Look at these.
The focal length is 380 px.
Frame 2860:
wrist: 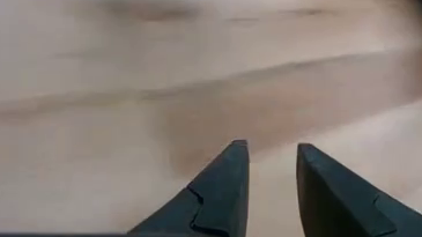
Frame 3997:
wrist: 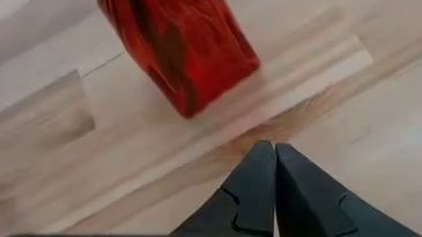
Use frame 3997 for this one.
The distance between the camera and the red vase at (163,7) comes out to 14.3 centimeters.
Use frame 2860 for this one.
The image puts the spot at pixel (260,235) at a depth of 16.2 centimeters.
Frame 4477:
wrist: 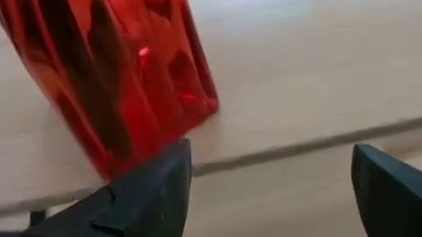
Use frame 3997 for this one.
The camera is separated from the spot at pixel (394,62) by 18.2 centimeters.
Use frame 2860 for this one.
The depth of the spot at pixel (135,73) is 16.7 centimeters.
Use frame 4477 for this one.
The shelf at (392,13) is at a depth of 16.9 centimeters.
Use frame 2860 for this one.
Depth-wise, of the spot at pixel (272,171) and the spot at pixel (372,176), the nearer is the spot at pixel (272,171).
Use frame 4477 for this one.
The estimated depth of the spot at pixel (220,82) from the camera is 15.8 centimeters.
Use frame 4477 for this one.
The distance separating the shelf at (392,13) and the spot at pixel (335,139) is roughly 7.6 centimeters.
